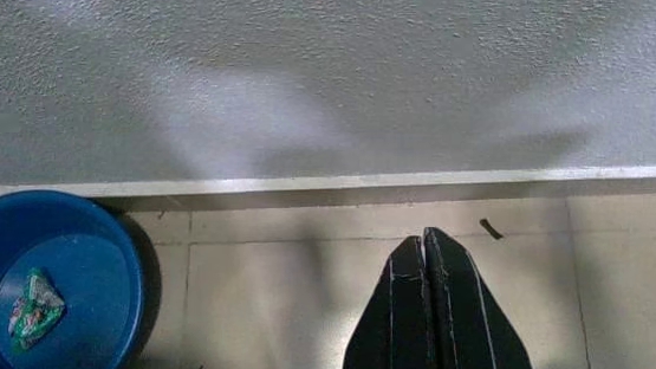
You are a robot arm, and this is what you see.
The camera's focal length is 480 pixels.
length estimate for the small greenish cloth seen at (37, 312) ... 104 mm
